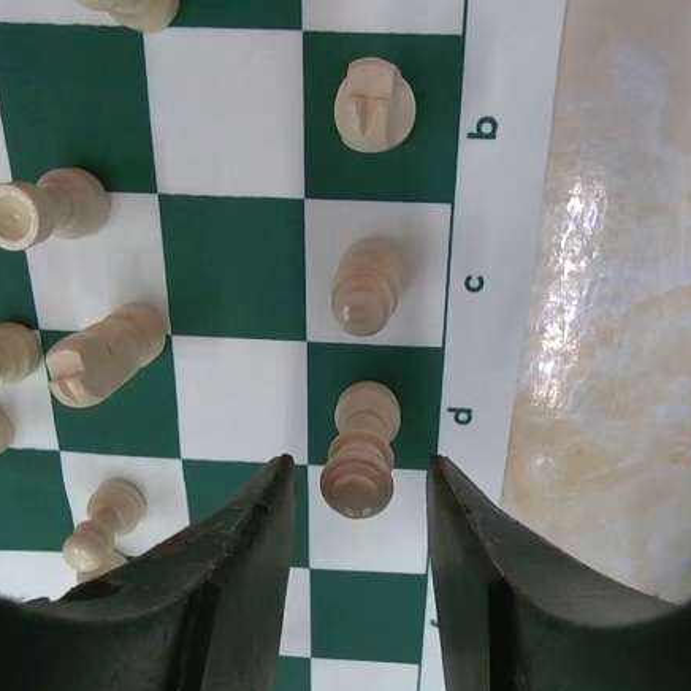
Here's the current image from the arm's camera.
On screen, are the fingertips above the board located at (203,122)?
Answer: no
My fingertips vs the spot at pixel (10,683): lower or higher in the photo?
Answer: higher
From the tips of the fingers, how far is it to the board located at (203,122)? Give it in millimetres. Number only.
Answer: 91
